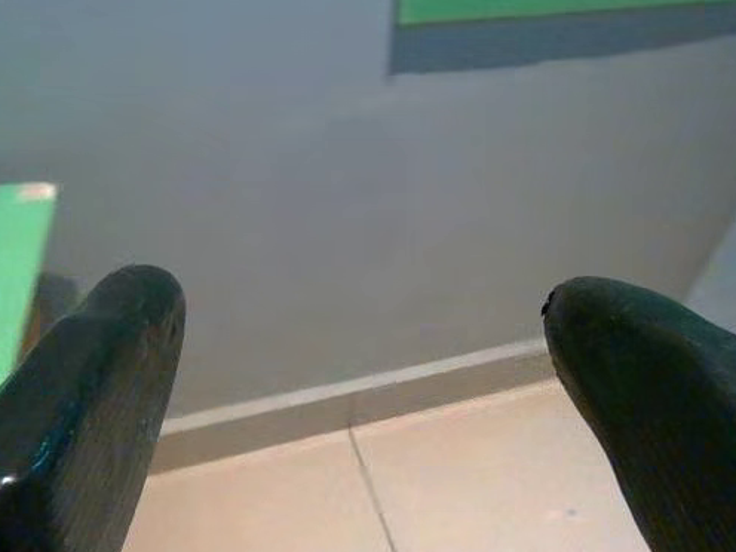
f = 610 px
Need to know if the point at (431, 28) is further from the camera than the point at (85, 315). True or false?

True

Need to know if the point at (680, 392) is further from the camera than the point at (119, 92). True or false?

False

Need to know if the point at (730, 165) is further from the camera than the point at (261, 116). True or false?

True

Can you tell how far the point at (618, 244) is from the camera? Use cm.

91.2 centimeters

